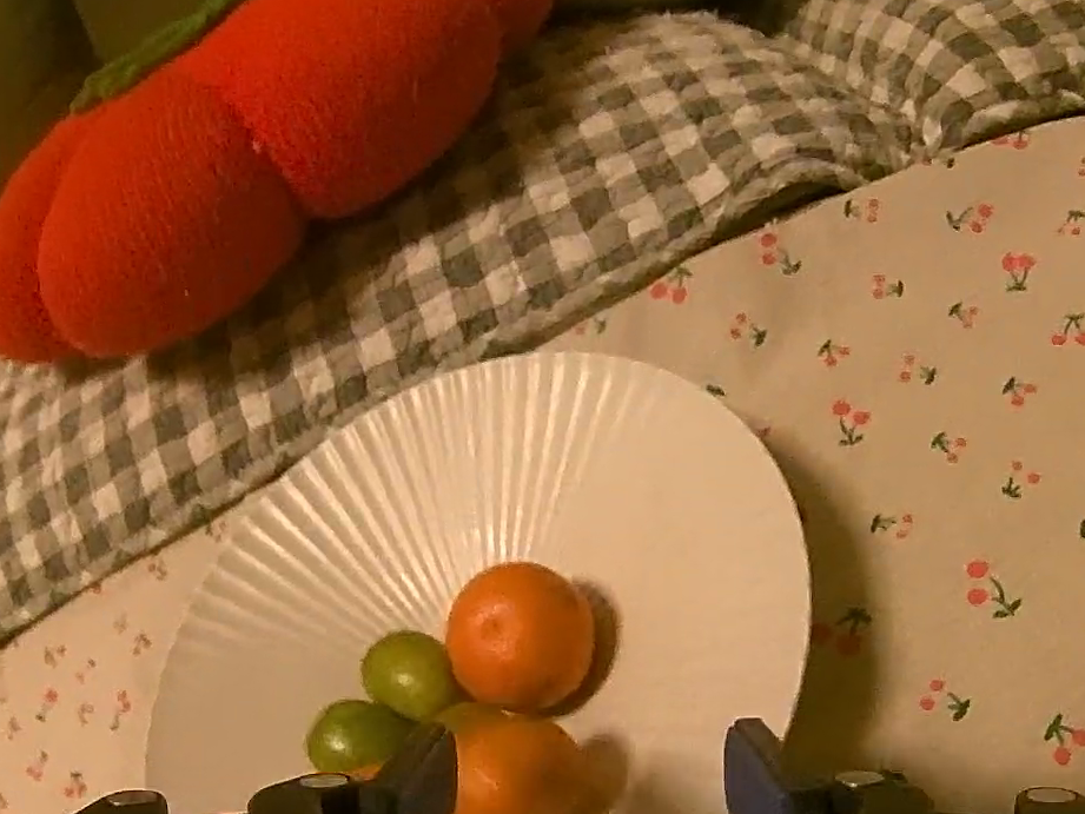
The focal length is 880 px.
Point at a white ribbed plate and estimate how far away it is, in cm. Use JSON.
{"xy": [600, 468], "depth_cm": 26.7}
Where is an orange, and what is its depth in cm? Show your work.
Pixel: (521, 628)
Edge pixels: (446, 627), (593, 645)
Size in pixels = √((593 − 446)² + (645 − 627)²) = 148 px
True size ≈ 4.1 cm
Depth = focal length × true size / size in pixels = 880 × 4.1 / 148 = 24.4 cm
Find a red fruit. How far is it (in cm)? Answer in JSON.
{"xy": [357, 70], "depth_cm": 30.9}
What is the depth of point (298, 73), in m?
0.307
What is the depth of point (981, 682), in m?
0.205
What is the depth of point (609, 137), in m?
0.358
